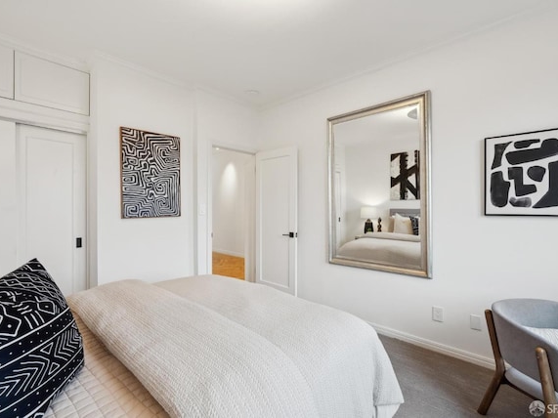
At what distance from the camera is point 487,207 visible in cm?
217

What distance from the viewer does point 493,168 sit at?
213 centimetres

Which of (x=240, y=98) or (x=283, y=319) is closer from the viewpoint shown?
(x=283, y=319)

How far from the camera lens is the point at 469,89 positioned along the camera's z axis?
225 cm

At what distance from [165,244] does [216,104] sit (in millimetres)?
1762

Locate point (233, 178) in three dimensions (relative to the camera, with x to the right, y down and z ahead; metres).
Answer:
(-1.10, -0.74, 6.86)

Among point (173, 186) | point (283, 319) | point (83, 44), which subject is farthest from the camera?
point (173, 186)

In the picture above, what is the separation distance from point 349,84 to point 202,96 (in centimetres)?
168

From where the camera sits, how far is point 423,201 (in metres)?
2.47

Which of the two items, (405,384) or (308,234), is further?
(308,234)

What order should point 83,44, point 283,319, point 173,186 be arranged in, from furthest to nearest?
point 173,186
point 83,44
point 283,319

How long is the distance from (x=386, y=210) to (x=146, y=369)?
2392 mm

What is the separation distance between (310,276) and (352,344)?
7.09 ft

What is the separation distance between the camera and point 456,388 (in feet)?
6.34

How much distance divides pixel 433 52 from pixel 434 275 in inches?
76.0

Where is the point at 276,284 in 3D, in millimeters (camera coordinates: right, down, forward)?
(-36, 977, 3673)

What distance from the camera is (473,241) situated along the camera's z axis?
88.5 inches

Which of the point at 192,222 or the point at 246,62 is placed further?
the point at 192,222

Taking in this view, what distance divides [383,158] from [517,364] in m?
1.88

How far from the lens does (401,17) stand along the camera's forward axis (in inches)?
81.5

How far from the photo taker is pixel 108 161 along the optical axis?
8.81ft

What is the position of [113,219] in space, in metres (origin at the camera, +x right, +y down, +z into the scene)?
(-1.56, 0.10, 2.72)

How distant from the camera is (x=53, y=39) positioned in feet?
7.73
